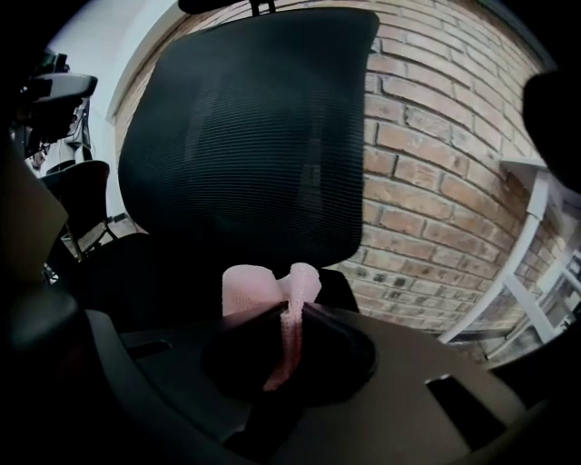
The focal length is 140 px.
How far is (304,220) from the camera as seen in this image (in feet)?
0.553

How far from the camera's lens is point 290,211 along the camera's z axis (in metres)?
0.166

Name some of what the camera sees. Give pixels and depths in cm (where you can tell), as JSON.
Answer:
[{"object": "backrest", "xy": [244, 135], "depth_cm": 14.6}, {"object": "cloth", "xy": [250, 286]}]

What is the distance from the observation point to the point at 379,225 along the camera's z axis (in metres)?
0.309

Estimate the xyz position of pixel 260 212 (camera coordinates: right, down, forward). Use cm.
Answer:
(-4.2, -2.6, 17.4)

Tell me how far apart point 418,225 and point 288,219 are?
0.336 meters

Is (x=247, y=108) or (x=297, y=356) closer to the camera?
(x=297, y=356)

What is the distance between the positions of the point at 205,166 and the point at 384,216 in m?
0.371

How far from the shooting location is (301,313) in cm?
9.6

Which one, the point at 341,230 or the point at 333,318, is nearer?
the point at 333,318

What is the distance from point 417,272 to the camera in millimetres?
317

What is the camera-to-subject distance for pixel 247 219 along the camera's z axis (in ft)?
0.598

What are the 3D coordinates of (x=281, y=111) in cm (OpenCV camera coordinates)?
(-1.3, -14.3, 13.1)

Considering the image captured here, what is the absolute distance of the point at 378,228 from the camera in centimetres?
31.2

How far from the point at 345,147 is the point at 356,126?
0.090 ft

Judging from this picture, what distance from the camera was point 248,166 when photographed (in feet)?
0.505

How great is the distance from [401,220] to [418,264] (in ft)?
0.518

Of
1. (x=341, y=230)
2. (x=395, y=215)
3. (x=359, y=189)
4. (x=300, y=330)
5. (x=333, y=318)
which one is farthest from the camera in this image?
(x=395, y=215)
